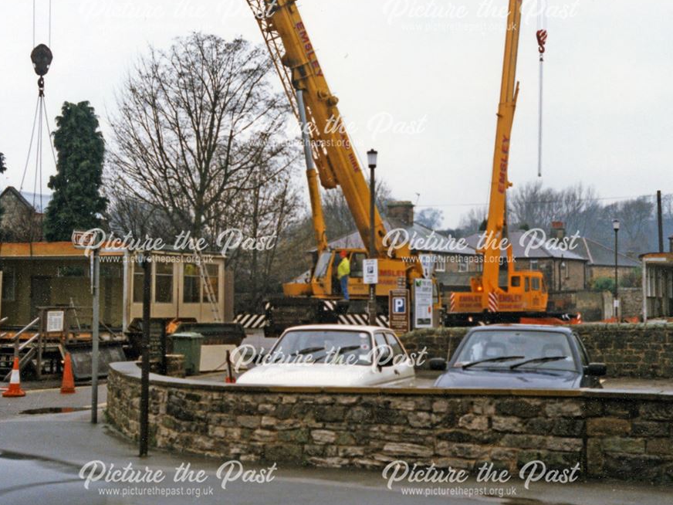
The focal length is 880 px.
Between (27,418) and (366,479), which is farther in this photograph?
(27,418)

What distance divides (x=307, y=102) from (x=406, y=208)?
1697 inches

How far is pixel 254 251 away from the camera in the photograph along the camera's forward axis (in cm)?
4666

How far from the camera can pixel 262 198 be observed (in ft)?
136

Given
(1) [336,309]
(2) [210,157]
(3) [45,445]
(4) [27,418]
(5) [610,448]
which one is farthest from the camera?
(2) [210,157]

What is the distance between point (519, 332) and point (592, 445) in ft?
9.16

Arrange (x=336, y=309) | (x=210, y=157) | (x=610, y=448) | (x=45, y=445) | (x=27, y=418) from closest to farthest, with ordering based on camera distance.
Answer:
1. (x=610, y=448)
2. (x=45, y=445)
3. (x=27, y=418)
4. (x=336, y=309)
5. (x=210, y=157)

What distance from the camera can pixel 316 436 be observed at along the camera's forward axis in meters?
8.80

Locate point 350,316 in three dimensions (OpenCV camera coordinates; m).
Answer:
(0.41, 1.91, 26.56)

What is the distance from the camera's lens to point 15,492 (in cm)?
721

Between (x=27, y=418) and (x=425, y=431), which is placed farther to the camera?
(x=27, y=418)

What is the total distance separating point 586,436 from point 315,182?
2033cm

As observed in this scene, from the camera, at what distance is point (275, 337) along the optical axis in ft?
87.9

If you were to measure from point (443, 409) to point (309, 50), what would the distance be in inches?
777

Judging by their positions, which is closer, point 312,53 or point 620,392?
point 620,392

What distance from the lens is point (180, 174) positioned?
38.7 m

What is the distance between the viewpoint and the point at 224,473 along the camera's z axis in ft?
27.6

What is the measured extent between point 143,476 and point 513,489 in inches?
134

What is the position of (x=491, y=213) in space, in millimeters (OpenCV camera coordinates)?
(4782, -1205, 27308)

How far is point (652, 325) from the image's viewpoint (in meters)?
20.4

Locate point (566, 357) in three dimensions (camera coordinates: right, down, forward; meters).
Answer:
(2.58, 1.18, 9.93)

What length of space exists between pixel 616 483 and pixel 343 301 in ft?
64.0

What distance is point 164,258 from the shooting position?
24547mm
